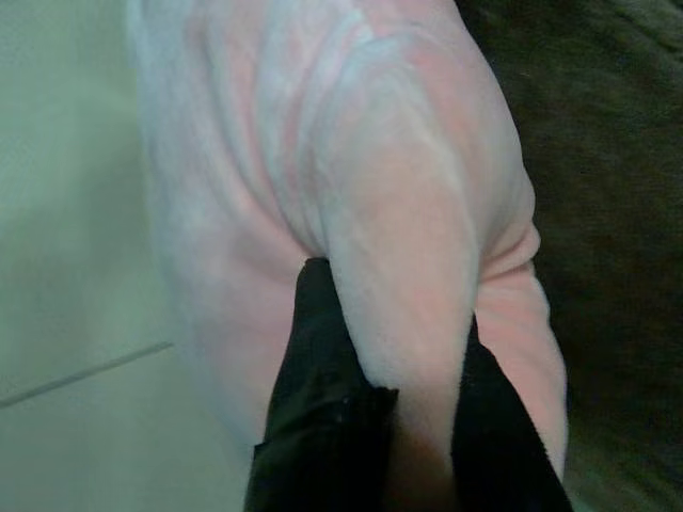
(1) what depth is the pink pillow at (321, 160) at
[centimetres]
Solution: That's 7.1cm.
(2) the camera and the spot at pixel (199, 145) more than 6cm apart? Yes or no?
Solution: yes
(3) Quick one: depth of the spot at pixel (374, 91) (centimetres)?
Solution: About 6.7cm from the camera.
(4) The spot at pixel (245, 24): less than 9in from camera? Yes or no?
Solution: yes
